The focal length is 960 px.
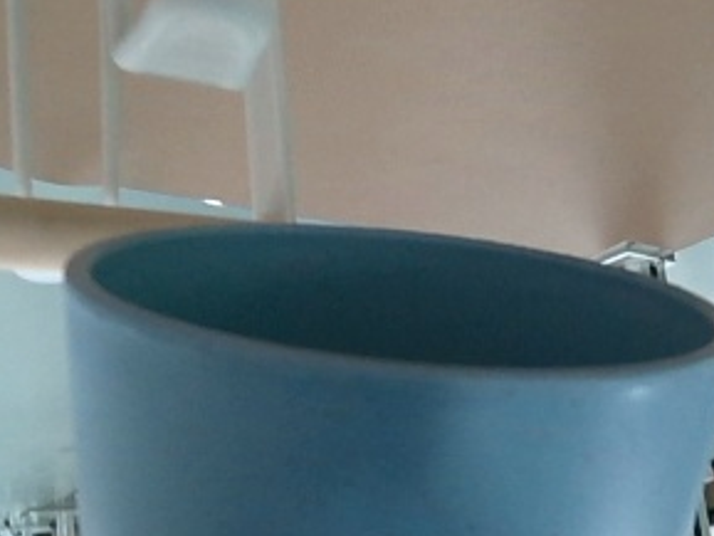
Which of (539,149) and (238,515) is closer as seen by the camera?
(238,515)

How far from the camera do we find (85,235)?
190 millimetres

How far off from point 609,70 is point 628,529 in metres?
0.438

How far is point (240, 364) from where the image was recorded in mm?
86

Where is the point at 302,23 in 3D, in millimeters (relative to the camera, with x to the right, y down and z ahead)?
(-22, -104, 433)

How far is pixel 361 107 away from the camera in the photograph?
0.510 m

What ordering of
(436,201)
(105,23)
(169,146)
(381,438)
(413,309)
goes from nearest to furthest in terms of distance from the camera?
(381,438), (413,309), (105,23), (169,146), (436,201)

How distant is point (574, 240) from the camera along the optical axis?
754mm

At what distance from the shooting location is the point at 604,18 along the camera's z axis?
1.491 ft

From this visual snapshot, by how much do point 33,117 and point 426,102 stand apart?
19.3 cm

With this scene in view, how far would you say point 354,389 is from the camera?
8.4cm

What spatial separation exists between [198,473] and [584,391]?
0.123 ft

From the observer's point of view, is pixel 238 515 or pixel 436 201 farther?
pixel 436 201

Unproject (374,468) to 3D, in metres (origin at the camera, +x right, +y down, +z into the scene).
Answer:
(0.002, 0.018, 0.086)

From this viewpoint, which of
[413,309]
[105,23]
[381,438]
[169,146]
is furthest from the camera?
[169,146]

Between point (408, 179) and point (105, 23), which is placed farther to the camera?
point (408, 179)

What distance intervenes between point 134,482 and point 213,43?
0.076 metres

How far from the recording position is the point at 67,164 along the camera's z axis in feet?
1.754

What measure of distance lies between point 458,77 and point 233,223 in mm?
373

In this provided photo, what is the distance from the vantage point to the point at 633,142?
587 mm

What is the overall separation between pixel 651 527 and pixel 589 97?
0.455 meters

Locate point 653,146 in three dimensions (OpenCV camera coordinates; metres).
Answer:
(0.185, -0.075, 0.597)

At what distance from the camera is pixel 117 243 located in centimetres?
11.9
